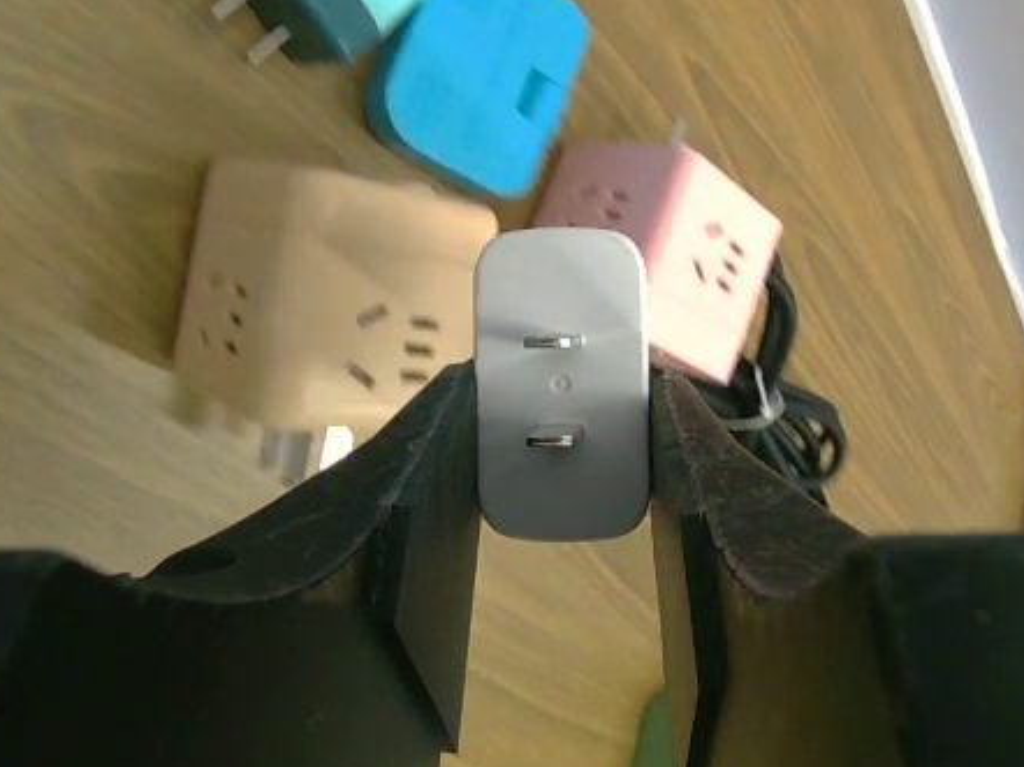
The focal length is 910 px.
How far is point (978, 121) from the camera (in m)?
0.54
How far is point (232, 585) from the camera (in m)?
0.07
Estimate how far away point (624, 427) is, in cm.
13.4
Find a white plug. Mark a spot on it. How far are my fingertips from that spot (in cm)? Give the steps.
Where the fingertips would meet: pixel (568, 388), depth ≈ 14.9 cm
White plug: pixel (561, 323), depth ≈ 13.4 cm
Ahead = object depth - fingertip depth = 13.4 - 14.9 = -1.5 cm
Right of the fingertips ≈ 0.0 cm
Down from the fingertips ≈ -1.1 cm
Total distance = sqrt(ahead^2 + right^2 + down^2) = sqrt((-1.5)^2 + 0.0^2 + (-1.1)^2) = 1.9 cm
